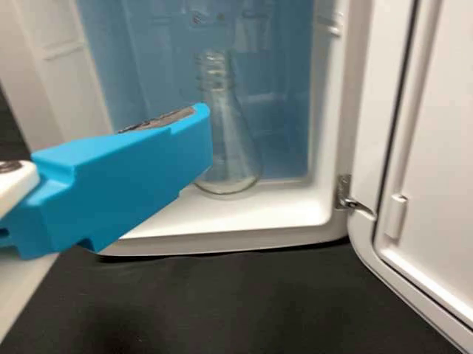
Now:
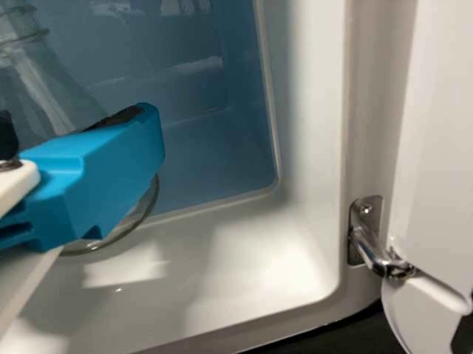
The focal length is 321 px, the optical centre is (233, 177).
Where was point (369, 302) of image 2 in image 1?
[345, 233]
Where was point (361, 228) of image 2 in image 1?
[342, 189]
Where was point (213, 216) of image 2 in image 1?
[272, 185]
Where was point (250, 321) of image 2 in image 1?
[286, 227]
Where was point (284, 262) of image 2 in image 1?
[306, 209]
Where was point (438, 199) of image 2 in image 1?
[366, 173]
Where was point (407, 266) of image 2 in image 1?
[356, 203]
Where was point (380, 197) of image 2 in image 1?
[350, 175]
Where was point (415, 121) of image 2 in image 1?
[360, 145]
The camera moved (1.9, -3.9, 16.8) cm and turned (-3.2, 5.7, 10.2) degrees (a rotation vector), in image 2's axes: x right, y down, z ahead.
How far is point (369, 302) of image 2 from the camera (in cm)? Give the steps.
Same point in image 1: (345, 233)
Lens distortion: small
Without the rotation = (345, 233) rotated by (3.2, -5.7, -10.2) degrees = (316, 196)
Parallax in y = 196 - 302 = -106 px
Pixels from centre = 196 - 177 = 19 px
Depth = (focal length × move down - pixels from centre × move ahead) / parallax = (321 × (-3.9) - 19 × 16.8) / (-106) = (-1251.9 - 319.2) / (-106) = -1571.1 / (-106) = 14.8 cm
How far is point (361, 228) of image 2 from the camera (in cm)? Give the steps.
Same point in image 1: (342, 189)
Lens distortion: small
Without the rotation = (342, 189) rotated by (3.2, -5.7, -10.2) degrees = (307, 155)
Parallax in y = 155 - 228 = -73 px
Pixels from centre = 155 - 177 = -22 px
Depth = (focal length × move down - pixels from centre × move ahead) / parallax = (321 × (-3.9) - (-22) × 16.8) / (-73) = (-1251.9 - (-369.6)) / (-73) = -882.3 / (-73) = 12.1 cm
